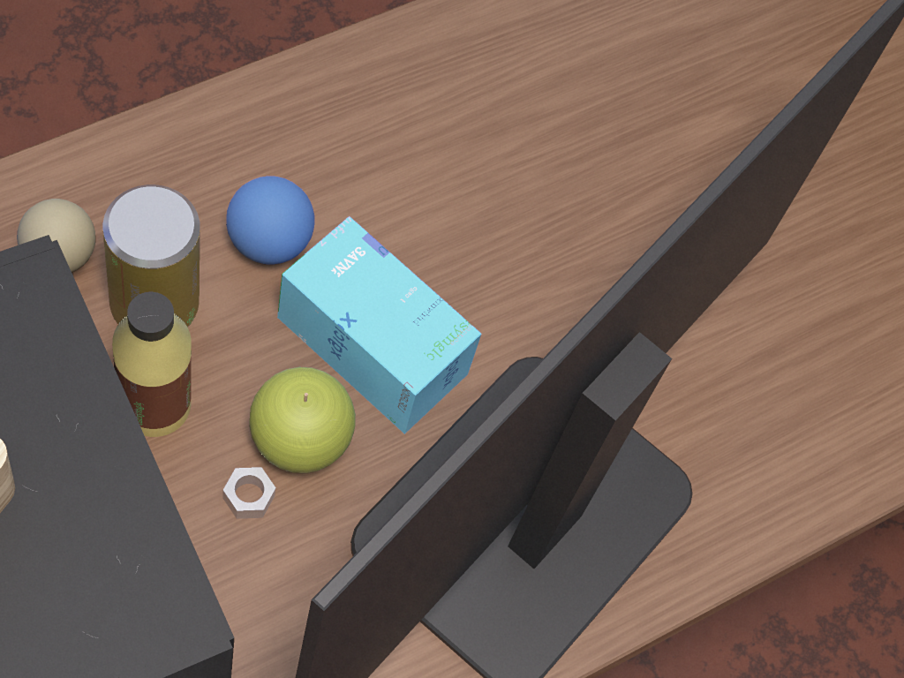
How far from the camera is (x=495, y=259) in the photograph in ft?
4.527

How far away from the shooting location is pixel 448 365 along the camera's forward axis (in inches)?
49.49

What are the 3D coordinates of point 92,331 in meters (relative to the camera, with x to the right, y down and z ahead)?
(-0.231, -0.005, 1.136)

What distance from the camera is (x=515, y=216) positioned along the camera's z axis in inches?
55.09

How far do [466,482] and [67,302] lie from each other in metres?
0.361

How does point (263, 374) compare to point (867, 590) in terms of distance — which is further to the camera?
point (867, 590)

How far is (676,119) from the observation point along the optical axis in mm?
1461

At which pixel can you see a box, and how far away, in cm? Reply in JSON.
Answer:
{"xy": [377, 324], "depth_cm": 126.1}

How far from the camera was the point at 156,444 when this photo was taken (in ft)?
4.187

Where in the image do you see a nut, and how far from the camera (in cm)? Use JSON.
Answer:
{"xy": [252, 478], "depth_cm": 126.4}

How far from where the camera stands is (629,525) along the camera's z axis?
1.287m

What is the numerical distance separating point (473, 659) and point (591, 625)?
9.2cm

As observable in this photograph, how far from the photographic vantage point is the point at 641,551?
1279mm

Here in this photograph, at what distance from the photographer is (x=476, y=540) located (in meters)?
1.107

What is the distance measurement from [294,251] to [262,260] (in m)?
0.025

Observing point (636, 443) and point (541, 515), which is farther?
point (636, 443)

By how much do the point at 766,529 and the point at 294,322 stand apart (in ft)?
1.253

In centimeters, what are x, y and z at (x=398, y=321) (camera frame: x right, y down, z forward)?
(-3.8, -1.2, 126.5)

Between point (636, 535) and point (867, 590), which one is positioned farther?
point (867, 590)
